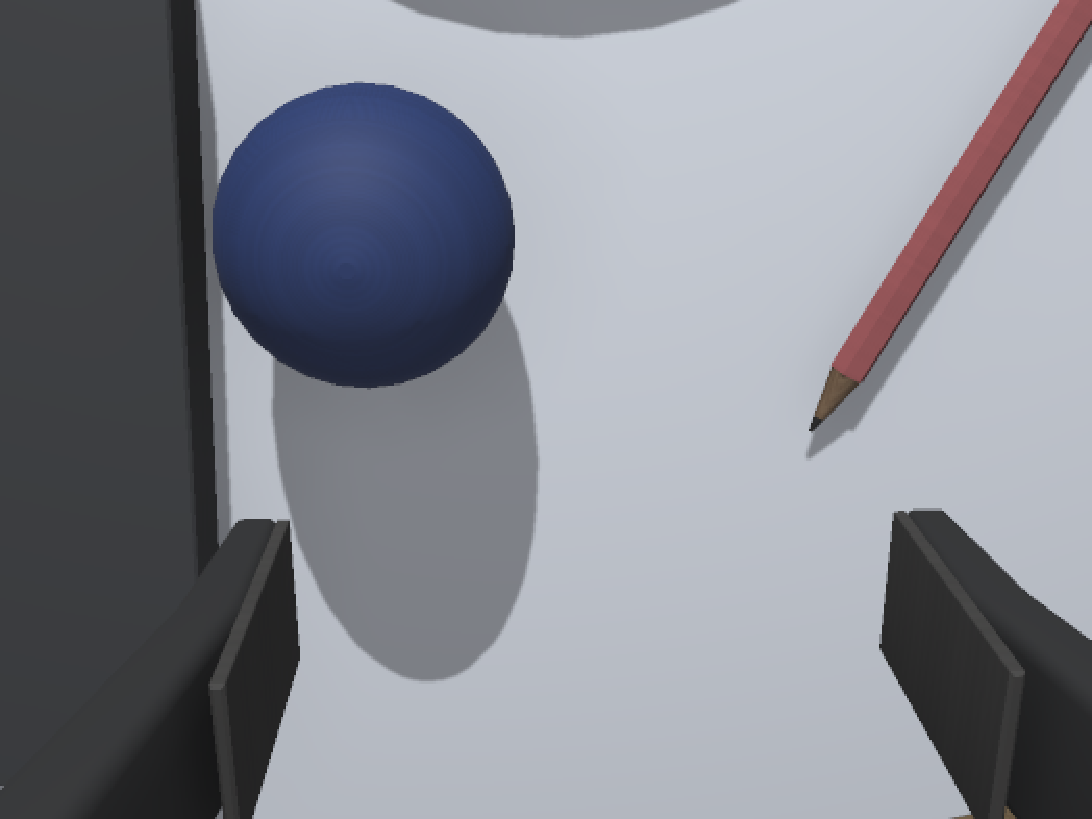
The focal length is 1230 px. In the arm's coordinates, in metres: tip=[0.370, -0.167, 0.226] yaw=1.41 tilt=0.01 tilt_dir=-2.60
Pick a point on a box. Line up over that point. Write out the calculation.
Box: pixel (3, 315)
Where the gripper would land: (550, 281)
Error right in the picture ≈ -0.129 m
Error up in the picture ≈ -0.002 m
Picture right, in the arm's axes = (cos(yaw), sin(yaw)) = (cos(1.41), sin(1.41)) = (0.160, 0.987)
Picture up, in the arm's axes = (-sin(yaw), cos(yaw)) = (-0.987, 0.160)
Move = error right * picture right + error up * picture up = -0.129 * (0.160, 0.987) + (-0.002) * (-0.987, 0.160) = (-0.019, -0.128) m
Target = tip + move = (0.370, -0.167) + (-0.019, -0.128) = (0.351, -0.295) m
Distance to move = sqrt((-0.019)^2 + (-0.128)^2) = 0.129 m
Lined up before the move (within 0.02 m)? 0.129 >= 0.02, so no
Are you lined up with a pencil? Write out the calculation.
Pencil: pixel (986, 153)
Where the gripper would land: (550, 281)
Error right in the picture ≈ 0.103 m
Error up in the picture ≈ 0.032 m
Picture right, in the arm's axes = (cos(yaw), sin(yaw)) = (cos(1.41), sin(1.41)) = (0.160, 0.987)
Picture up, in the arm's axes = (-sin(yaw), cos(yaw)) = (-0.987, 0.160)
Move = error right * picture right + error up * picture up = 0.103 * (0.160, 0.987) + 0.032 * (-0.987, 0.160) = (-0.015, 0.107) m
Target = tip + move = (0.370, -0.167) + (-0.015, 0.107) = (0.355, -0.060) m
Distance to move = sqrt((-0.015)^2 + 0.107^2) = 0.108 m
Lined up (within 0.02 m)? 0.108 >= 0.02, so no
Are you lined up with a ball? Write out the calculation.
Ball: pixel (363, 234)
Where the gripper would land: (550, 281)
Error right in the picture ≈ -0.038 m
Error up in the picture ≈ 0.024 m
Picture right, in the arm's axes = (cos(yaw), sin(yaw)) = (cos(1.41), sin(1.41)) = (0.160, 0.987)
Picture up, in the arm's axes = (-sin(yaw), cos(yaw)) = (-0.987, 0.160)
Move = error right * picture right + error up * picture up = -0.038 * (0.160, 0.987) + 0.024 * (-0.987, 0.160) = (-0.030, -0.034) m
Target = tip + move = (0.370, -0.167) + (-0.030, -0.034) = (0.340, -0.201) m
Distance to move = sqrt((-0.030)^2 + (-0.034)^2) = 0.045 m
Lined up (within 0.02 m)? 0.045 >= 0.02, so no
